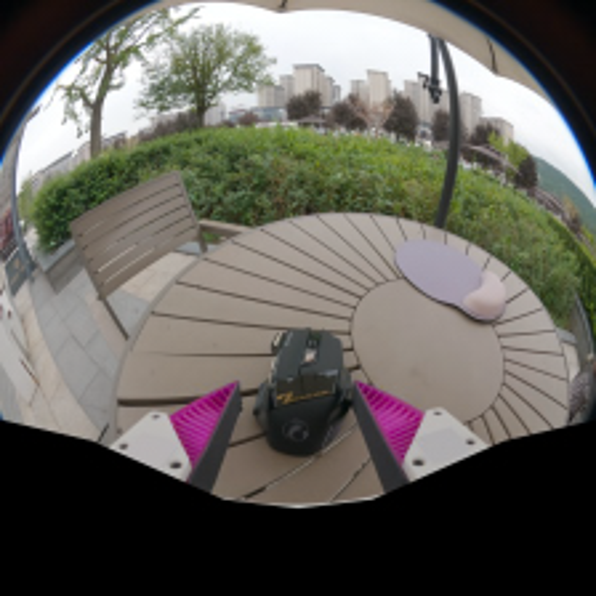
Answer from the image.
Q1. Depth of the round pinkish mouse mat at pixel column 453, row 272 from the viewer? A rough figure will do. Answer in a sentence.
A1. The distance between the lens and the round pinkish mouse mat at pixel column 453, row 272 is 374 millimeters.

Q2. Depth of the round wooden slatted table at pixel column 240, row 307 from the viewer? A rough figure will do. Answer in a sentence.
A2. The distance between the lens and the round wooden slatted table at pixel column 240, row 307 is 303 millimeters.

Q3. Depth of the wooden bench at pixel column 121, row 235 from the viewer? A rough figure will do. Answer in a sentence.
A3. The distance between the lens and the wooden bench at pixel column 121, row 235 is 593 millimeters.

